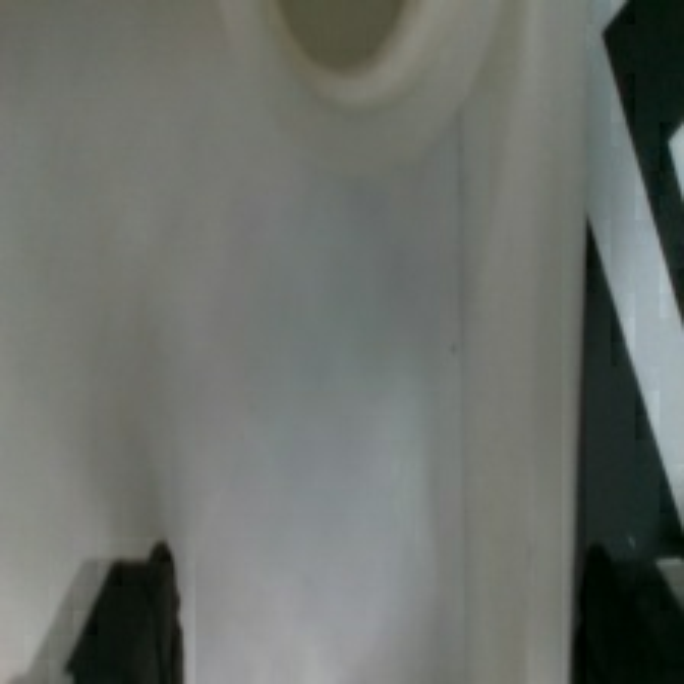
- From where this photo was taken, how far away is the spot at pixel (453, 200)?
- The spot at pixel (453, 200) is at a depth of 8 centimeters.
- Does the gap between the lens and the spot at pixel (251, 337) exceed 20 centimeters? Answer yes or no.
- No
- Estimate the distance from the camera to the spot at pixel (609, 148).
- The spot at pixel (609, 148) has a depth from the camera of 9 centimeters.
